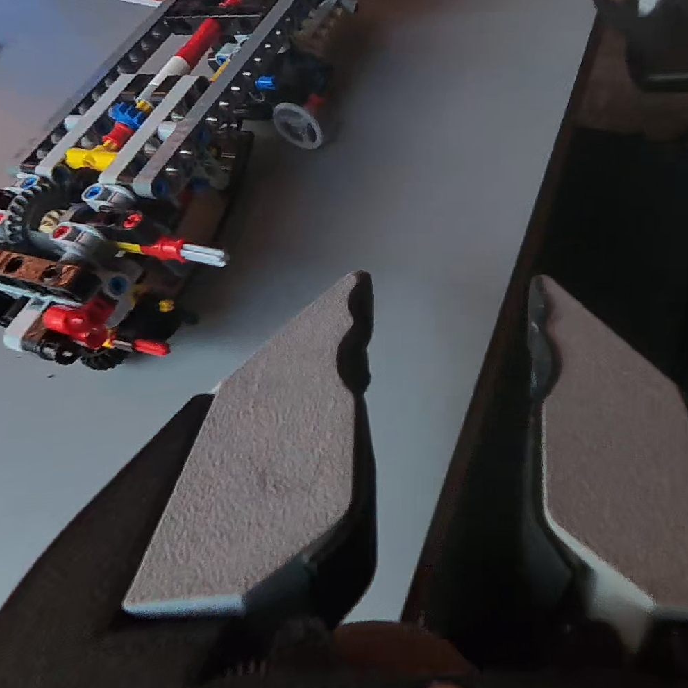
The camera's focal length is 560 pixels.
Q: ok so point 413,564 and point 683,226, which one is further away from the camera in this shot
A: Point 683,226 is further away.
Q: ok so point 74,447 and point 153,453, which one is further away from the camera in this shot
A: Point 74,447 is further away.
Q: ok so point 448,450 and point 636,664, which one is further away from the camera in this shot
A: Point 448,450 is further away.
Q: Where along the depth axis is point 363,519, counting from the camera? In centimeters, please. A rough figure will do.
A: Point 363,519 sits about 8 cm away.
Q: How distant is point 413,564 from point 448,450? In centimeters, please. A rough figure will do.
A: Somewhere around 4 cm.
